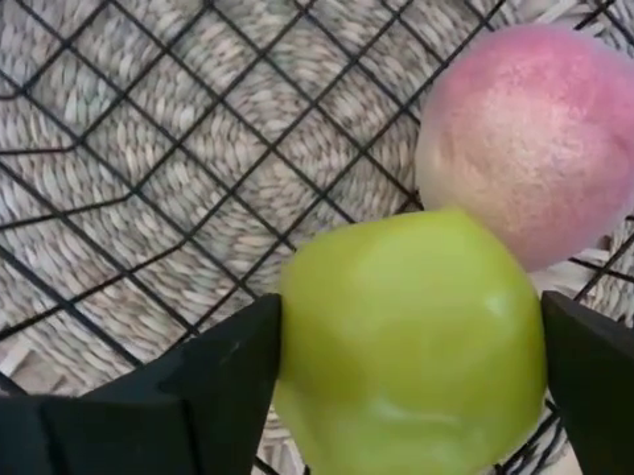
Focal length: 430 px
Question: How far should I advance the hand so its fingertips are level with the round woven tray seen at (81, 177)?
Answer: 7.5 centimetres

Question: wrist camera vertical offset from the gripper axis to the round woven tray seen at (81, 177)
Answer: up: 1.8 centimetres

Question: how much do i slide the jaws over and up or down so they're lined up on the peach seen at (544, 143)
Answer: right: 4.3 centimetres and up: 3.8 centimetres

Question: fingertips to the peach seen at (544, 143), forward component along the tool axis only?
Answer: 3.1 centimetres

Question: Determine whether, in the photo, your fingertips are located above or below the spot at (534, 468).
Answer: above

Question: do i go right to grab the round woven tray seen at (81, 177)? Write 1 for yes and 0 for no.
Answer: 0

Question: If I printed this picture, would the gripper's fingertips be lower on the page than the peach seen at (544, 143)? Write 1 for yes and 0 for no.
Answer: 1

